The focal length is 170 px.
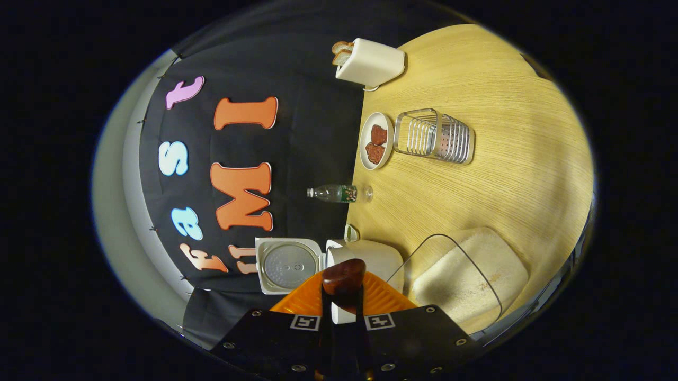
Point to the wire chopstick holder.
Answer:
(435, 135)

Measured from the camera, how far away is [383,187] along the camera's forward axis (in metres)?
0.536

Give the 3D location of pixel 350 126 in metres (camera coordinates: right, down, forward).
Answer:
(0.049, -0.358, 0.729)

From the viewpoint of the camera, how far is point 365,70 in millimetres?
348

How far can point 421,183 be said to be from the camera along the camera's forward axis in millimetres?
359

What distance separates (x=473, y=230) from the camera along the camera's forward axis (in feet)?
0.687

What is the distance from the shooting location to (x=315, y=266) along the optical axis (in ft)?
1.746

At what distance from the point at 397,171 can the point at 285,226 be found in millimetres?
622

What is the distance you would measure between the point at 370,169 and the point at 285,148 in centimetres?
38.6

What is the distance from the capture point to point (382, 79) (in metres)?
0.390

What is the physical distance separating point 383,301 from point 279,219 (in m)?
0.786

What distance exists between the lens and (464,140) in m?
0.199

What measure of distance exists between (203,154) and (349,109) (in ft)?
2.402

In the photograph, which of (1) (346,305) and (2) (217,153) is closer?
(1) (346,305)

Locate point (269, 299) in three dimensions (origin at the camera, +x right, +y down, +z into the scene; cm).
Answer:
(-50.7, 84.9, 90.8)

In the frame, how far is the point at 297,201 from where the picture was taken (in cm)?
78.6

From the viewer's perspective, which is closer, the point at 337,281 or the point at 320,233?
the point at 337,281
